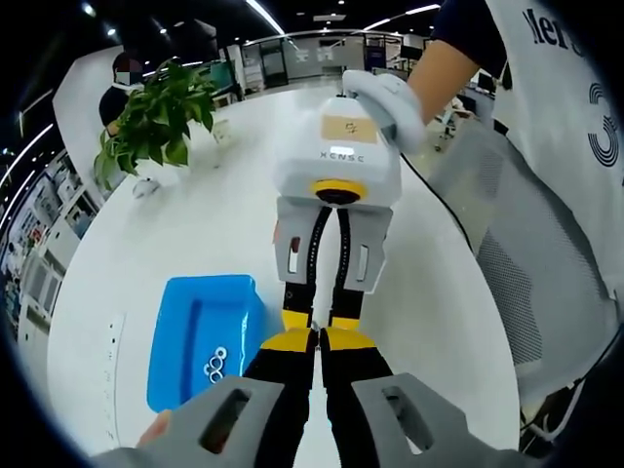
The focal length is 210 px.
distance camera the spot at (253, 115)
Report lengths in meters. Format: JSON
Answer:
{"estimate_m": 0.849}
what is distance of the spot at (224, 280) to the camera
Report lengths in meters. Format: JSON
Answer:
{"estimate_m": 0.200}
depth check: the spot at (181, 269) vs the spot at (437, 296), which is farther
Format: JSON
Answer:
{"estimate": "spot at (181, 269)"}
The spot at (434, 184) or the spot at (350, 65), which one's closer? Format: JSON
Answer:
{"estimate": "spot at (434, 184)"}
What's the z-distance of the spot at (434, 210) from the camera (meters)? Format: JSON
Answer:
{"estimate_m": 0.302}
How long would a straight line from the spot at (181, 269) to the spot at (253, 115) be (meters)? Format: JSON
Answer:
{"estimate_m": 0.861}
